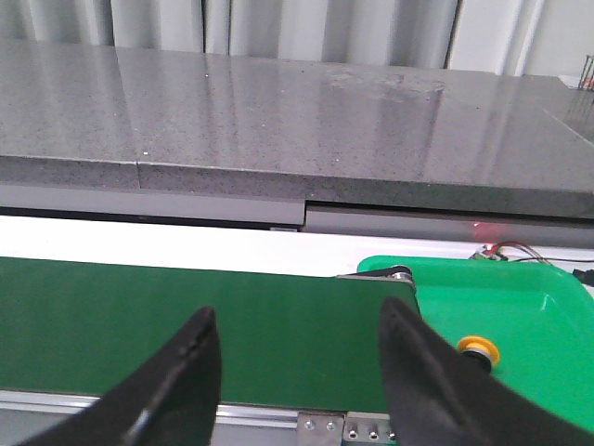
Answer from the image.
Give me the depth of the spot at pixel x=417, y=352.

8.6 centimetres

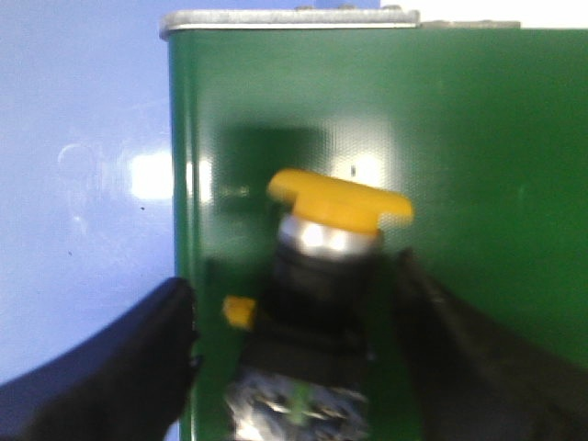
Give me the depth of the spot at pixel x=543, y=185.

14.1 centimetres

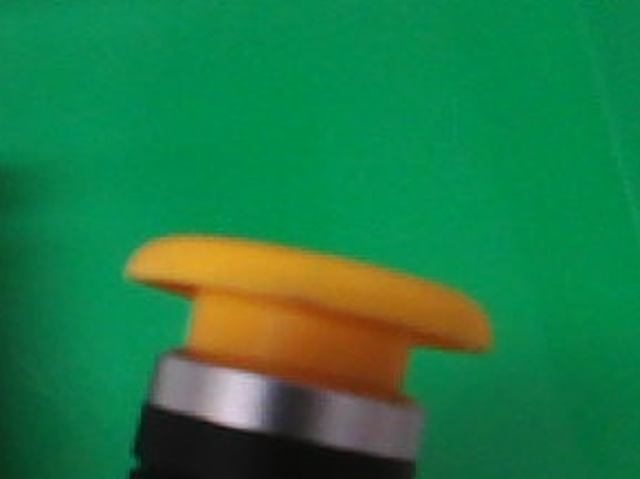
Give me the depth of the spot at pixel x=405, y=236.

29.5 centimetres

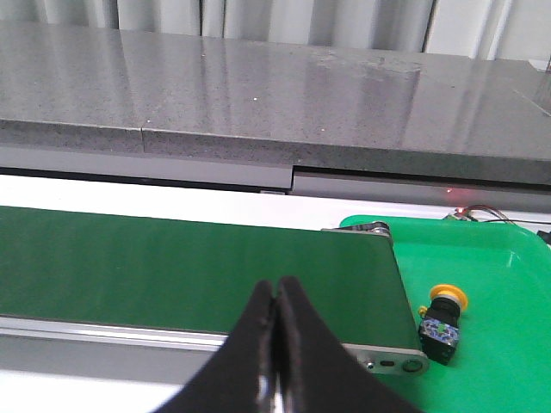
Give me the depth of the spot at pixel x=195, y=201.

62.9 centimetres

